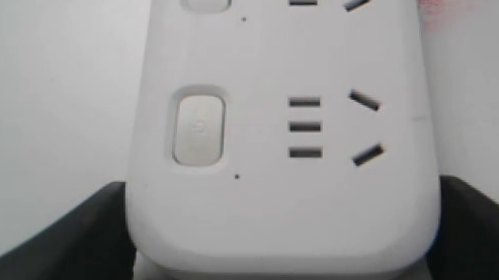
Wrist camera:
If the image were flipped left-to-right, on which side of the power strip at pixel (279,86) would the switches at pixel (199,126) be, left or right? right
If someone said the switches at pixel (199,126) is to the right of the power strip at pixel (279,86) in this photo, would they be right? no
